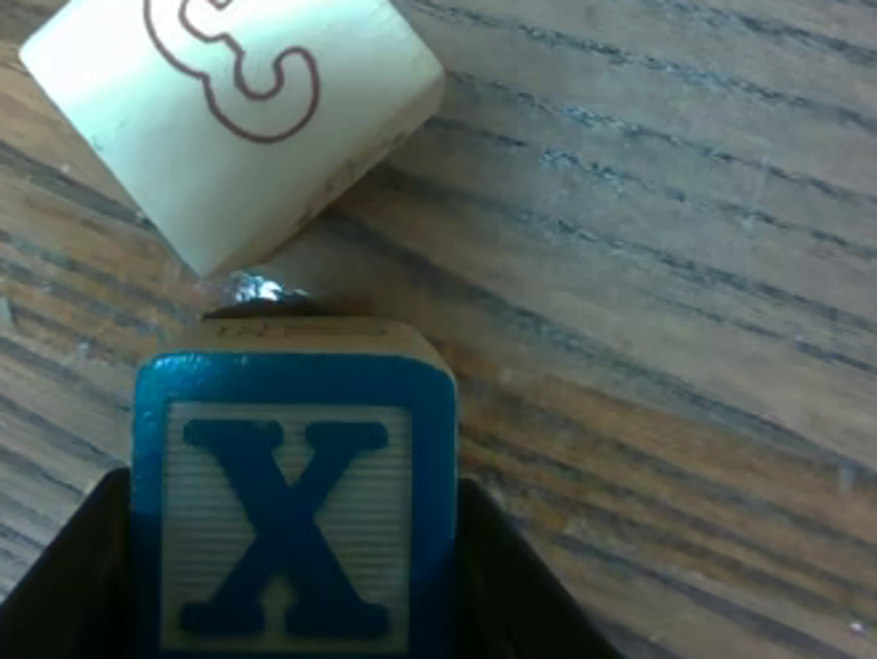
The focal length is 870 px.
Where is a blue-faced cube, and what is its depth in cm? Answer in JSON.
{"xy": [293, 421], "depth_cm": 7.6}
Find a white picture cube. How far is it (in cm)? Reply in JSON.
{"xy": [240, 75], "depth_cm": 8.1}
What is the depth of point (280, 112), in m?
0.081
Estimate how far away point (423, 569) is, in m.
0.075
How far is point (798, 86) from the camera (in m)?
0.105
